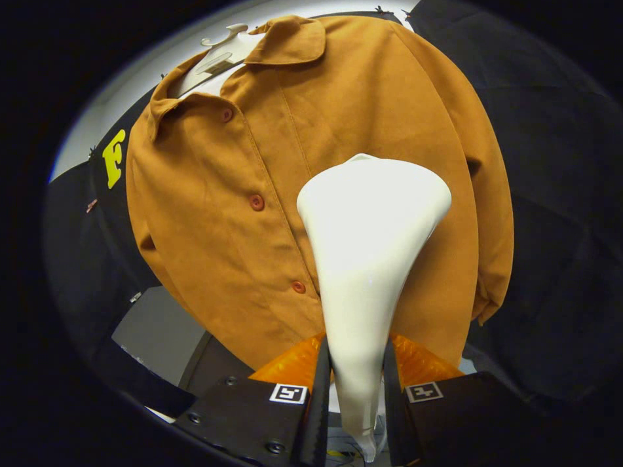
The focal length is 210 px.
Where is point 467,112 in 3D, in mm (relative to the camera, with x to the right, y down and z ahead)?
(128, -129, 122)

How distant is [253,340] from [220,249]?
158mm

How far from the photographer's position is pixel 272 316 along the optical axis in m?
0.240

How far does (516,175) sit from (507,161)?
51 mm

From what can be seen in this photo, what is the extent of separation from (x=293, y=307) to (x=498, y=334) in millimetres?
931

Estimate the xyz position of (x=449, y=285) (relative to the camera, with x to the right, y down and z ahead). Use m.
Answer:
(0.133, 0.060, 0.173)

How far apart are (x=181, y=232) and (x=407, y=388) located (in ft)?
0.843

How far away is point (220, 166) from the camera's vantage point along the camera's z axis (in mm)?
176

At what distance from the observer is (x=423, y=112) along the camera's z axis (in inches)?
5.00

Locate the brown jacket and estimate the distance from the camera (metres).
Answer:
(247, 194), 0.181 metres

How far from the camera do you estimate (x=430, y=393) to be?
48 millimetres

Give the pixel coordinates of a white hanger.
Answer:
[221, 56]

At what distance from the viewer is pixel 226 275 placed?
228mm

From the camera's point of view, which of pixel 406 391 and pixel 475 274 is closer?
pixel 406 391

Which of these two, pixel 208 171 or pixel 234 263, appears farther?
pixel 234 263

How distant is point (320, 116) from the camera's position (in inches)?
5.72

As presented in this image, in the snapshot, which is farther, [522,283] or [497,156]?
[522,283]

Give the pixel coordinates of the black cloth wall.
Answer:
(575, 194)

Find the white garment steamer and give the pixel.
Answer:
[369, 233]

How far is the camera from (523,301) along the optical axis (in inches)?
15.78

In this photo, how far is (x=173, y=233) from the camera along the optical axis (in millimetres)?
219
